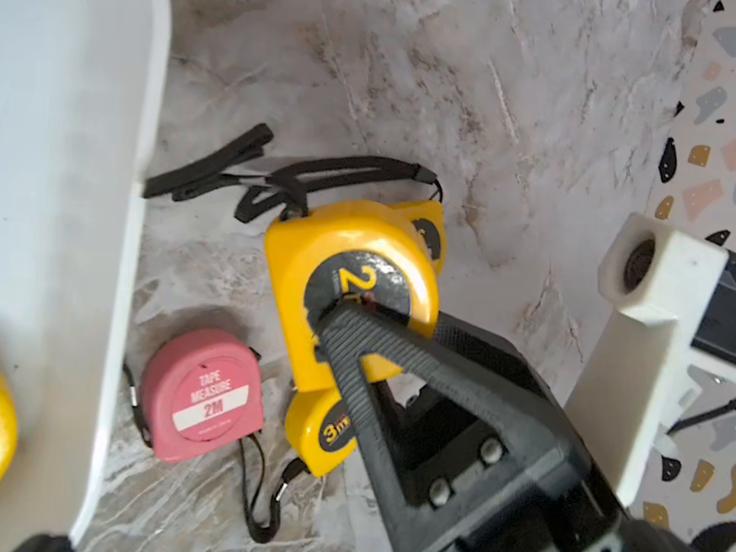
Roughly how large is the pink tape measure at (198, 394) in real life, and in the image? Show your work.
Physical size ≈ 6.0 cm
Edge pixels: (175, 338), (220, 446)
Apparent size = sqrt((220 - 175)^2 + (446 - 338)^2) = 117 px
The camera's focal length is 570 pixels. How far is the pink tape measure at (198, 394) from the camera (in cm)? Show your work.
Distance = focal length * physical size / apparent size = 570 * 6.0 / 117 = 29.2 cm
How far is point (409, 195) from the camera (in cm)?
36.2
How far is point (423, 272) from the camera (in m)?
0.180
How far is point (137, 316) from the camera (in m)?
0.268
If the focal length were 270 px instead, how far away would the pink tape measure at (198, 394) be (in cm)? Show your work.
Distance = focal length * physical size / apparent size = 270 * 6.0 / 117 = 13.8 cm
